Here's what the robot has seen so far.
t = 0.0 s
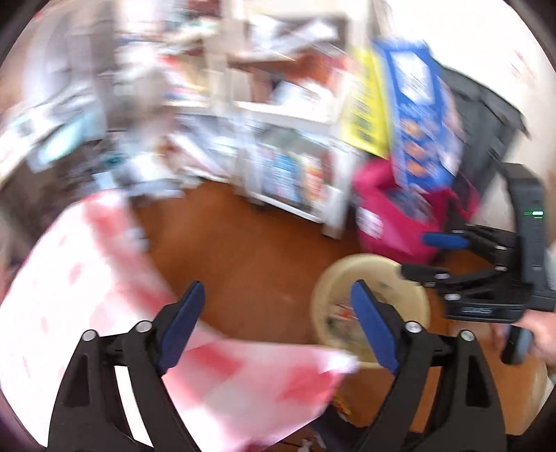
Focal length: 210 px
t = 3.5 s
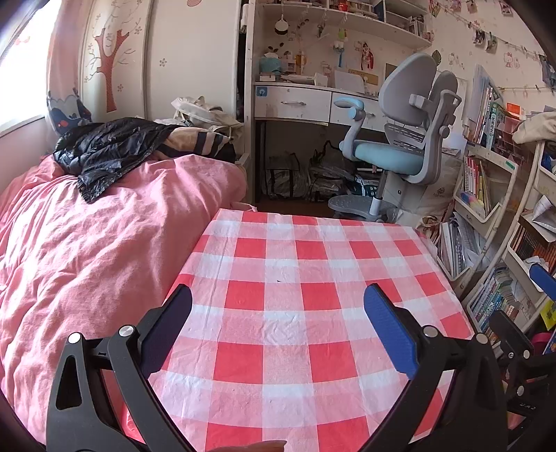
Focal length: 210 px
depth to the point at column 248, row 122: 0.997 m
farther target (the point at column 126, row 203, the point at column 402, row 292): the point at column 126, row 203
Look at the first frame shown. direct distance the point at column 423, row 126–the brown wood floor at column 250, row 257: 0.597 m
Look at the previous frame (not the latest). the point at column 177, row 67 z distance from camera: 0.533 m
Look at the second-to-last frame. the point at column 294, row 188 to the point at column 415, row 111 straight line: 0.436 m
